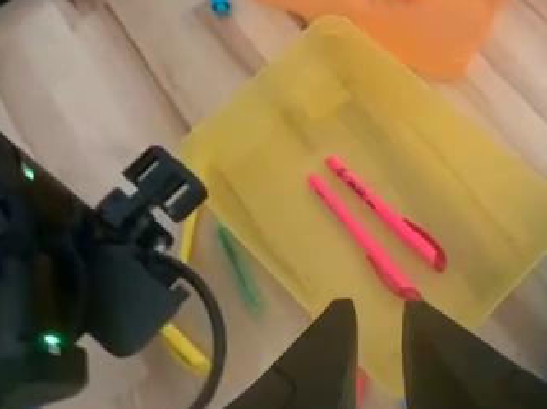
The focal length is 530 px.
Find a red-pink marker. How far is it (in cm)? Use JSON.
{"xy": [411, 234], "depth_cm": 43.4}
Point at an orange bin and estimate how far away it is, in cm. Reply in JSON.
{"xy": [429, 25], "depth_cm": 49.8}
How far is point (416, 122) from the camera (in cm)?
46.8
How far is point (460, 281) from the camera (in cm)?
43.0
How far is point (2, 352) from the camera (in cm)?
21.8
